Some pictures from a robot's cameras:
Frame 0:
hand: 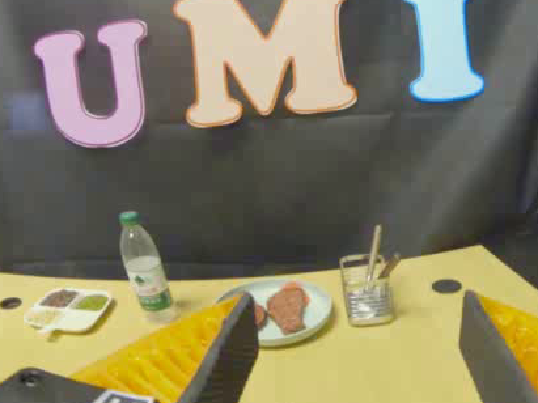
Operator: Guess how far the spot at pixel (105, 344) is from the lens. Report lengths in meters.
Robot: 0.687 m.
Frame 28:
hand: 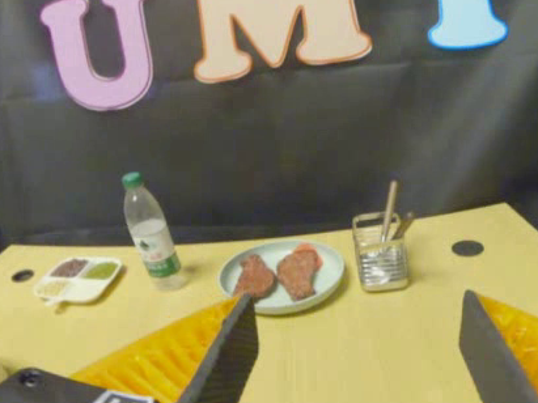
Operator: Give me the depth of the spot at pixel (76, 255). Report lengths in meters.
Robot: 0.915 m.
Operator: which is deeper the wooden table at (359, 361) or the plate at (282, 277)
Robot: The plate.
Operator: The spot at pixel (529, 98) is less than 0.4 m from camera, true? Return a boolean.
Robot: False
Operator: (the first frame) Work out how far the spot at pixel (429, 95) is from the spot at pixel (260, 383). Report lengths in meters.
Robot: 0.750 m.
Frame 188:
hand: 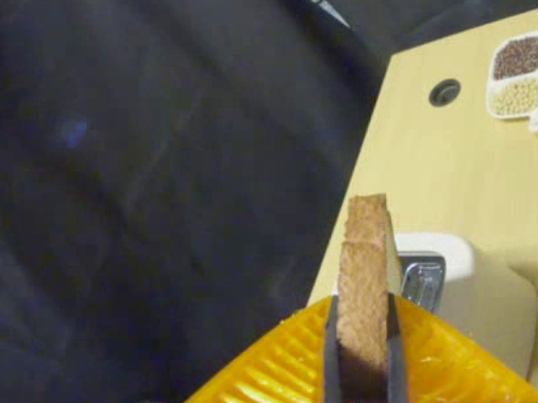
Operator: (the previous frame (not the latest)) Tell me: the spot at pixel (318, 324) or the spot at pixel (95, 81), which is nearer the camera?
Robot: The spot at pixel (318, 324).
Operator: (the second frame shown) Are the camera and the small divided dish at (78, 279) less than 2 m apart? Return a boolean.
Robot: True
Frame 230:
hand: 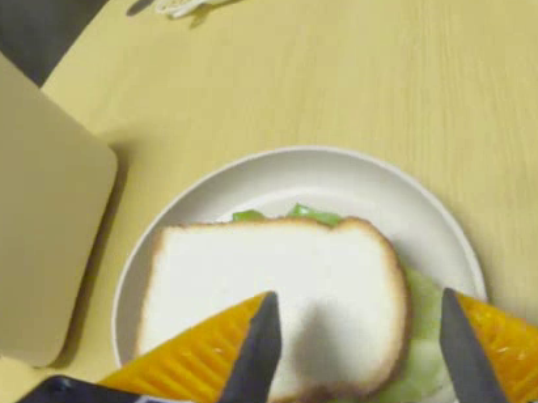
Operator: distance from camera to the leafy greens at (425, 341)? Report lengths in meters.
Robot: 0.171 m.
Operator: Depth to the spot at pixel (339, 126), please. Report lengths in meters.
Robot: 0.284 m.
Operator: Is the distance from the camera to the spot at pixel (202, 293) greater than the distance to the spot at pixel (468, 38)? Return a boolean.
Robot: False
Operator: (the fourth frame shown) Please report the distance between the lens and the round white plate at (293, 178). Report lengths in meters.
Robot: 0.258 m.
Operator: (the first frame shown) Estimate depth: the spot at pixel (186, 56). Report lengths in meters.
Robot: 0.888 m.
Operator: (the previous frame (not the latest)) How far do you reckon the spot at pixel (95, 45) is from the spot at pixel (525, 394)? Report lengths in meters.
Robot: 0.792 m.
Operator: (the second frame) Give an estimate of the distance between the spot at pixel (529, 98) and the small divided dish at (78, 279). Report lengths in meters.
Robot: 1.021 m.
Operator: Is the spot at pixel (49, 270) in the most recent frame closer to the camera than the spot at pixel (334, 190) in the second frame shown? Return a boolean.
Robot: True
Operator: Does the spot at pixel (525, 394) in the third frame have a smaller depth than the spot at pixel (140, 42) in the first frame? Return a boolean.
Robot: True
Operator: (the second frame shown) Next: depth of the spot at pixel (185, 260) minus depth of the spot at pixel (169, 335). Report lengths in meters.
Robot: 0.729 m.
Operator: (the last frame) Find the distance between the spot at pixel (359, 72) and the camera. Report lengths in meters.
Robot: 0.303 m.
